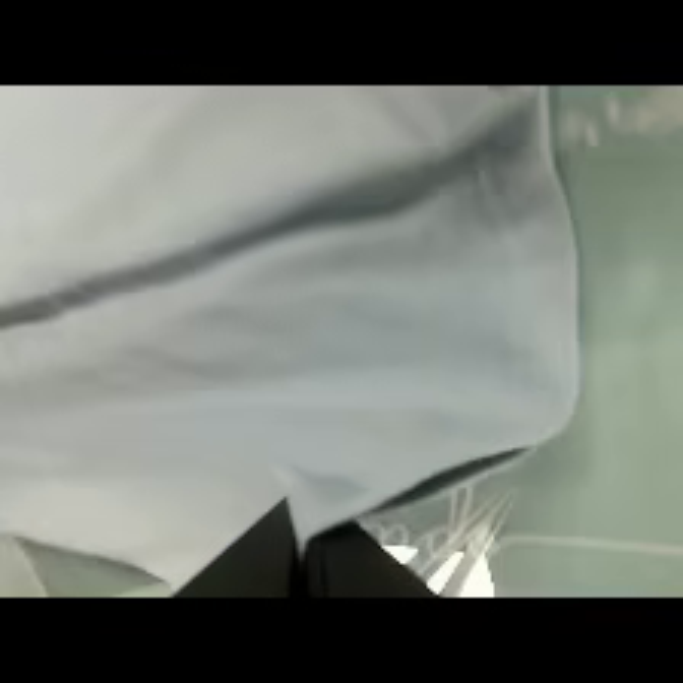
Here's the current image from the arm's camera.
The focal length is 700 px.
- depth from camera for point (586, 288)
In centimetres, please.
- 19.8 centimetres
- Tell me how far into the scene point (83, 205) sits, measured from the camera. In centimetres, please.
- 32.0 centimetres
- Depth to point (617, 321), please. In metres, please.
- 0.196 metres
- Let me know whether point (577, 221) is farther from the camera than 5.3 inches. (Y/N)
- Y
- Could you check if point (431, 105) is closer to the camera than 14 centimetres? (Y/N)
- N
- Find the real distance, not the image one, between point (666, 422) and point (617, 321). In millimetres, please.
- 32 millimetres
